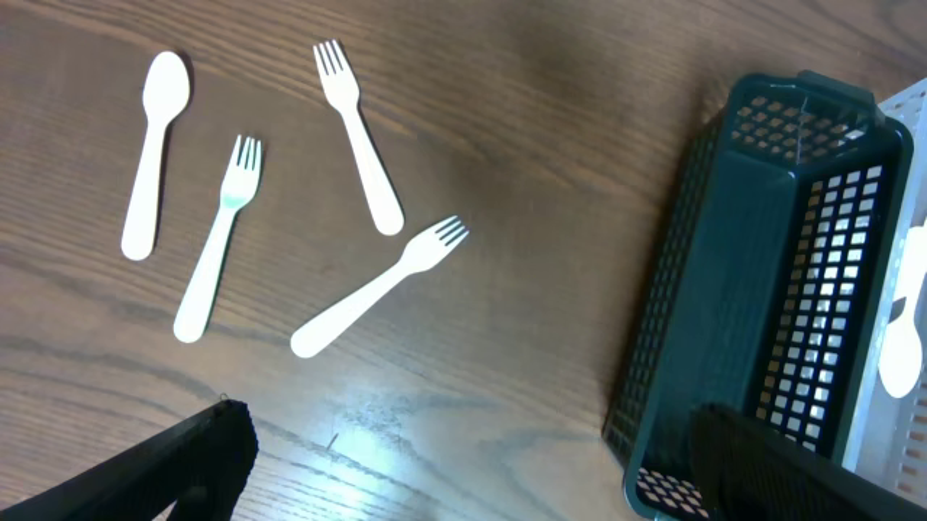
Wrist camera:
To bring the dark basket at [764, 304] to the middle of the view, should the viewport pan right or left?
Right.
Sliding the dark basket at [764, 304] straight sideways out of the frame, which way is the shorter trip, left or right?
Right.
